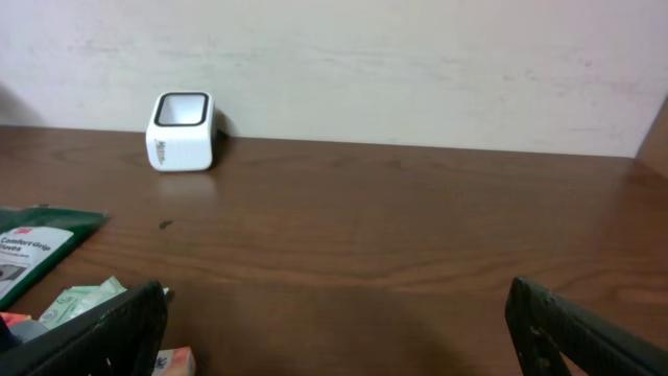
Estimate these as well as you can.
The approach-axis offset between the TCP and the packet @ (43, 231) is 22 cm.
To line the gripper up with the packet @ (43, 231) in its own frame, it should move 30 cm to the left and 12 cm down.
